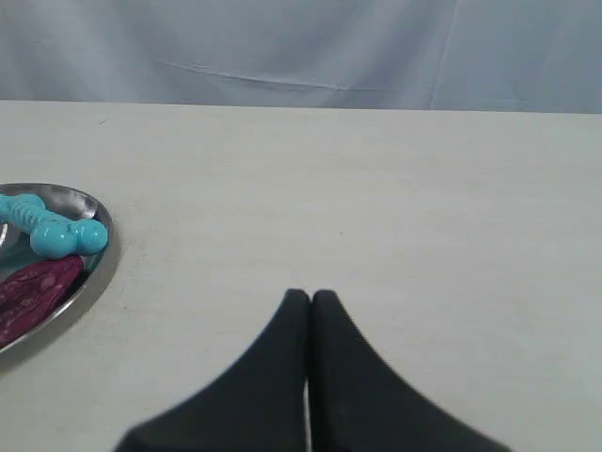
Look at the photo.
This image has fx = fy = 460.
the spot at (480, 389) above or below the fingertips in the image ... below
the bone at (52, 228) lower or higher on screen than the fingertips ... higher
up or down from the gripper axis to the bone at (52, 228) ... down
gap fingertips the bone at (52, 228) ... 0.33 m
